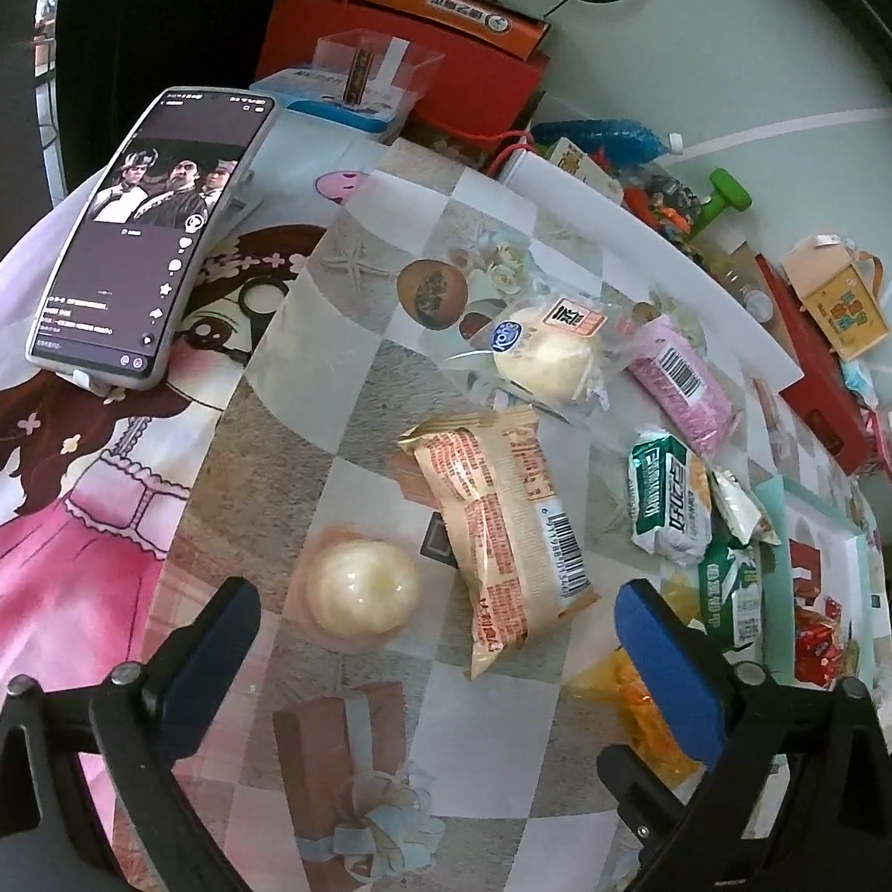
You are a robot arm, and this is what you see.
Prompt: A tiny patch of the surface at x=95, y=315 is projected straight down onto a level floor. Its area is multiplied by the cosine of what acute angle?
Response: 20°

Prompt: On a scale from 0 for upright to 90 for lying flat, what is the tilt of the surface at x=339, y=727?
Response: 90°

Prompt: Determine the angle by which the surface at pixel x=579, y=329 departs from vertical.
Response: 63°

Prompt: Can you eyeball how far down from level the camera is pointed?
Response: 57°

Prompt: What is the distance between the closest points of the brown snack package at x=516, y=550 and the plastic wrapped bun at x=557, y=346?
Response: 1.5 cm

